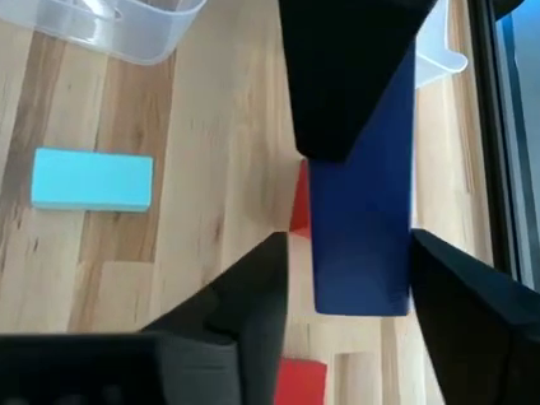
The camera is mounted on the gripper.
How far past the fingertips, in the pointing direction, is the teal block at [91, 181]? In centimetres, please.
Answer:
That'd be 11.9 centimetres.
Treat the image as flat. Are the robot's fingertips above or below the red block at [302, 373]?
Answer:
In the image, the robot's fingertips are above the red block at [302, 373].
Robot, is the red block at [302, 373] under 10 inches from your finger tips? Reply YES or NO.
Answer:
YES
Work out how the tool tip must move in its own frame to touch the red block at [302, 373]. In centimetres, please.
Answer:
The gripper should go 1.8 centimetres left, 16.7 centimetres down and 11.9 centimetres forward.
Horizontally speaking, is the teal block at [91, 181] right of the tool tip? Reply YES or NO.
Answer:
NO
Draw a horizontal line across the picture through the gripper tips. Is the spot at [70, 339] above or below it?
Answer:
In the picture, the spot at [70, 339] is below the gripper tips.
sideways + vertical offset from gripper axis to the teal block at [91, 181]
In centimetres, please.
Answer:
Go 13.6 centimetres left and 2.7 centimetres down.
